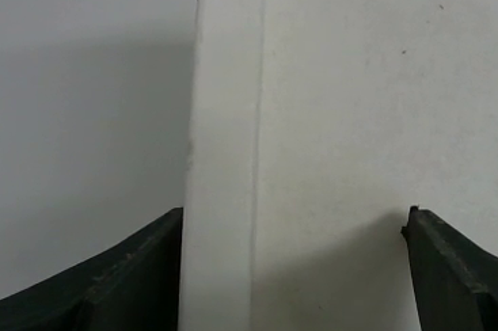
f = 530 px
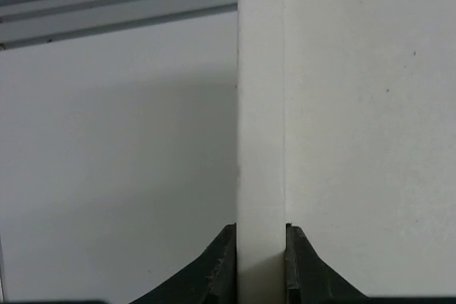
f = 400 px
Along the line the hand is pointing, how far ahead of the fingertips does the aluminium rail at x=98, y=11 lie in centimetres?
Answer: Measured along the approach axis, the fingertips are short of the aluminium rail at x=98, y=11 by 32.1 centimeters.
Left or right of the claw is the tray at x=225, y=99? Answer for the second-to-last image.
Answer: To center on the tray at x=225, y=99, the arm must translate left.
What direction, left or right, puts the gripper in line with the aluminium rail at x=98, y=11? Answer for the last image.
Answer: To center on the aluminium rail at x=98, y=11, the arm must translate left.
